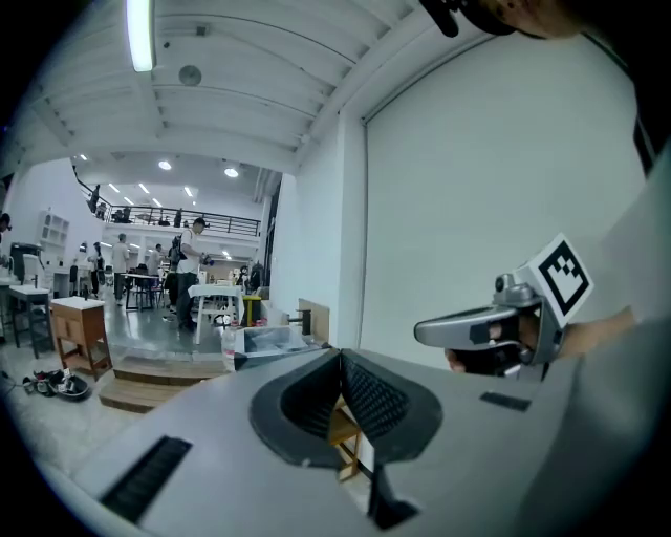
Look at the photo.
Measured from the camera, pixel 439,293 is 0.60 m away.
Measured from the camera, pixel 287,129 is 1.49 m away.
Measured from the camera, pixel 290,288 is 1.72 m away.
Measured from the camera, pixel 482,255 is 0.47 m away.
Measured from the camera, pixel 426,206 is 0.68 m away.
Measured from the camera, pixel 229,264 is 6.09 m away.
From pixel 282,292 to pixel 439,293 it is 1.88 m.
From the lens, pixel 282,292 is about 2.05 m away.
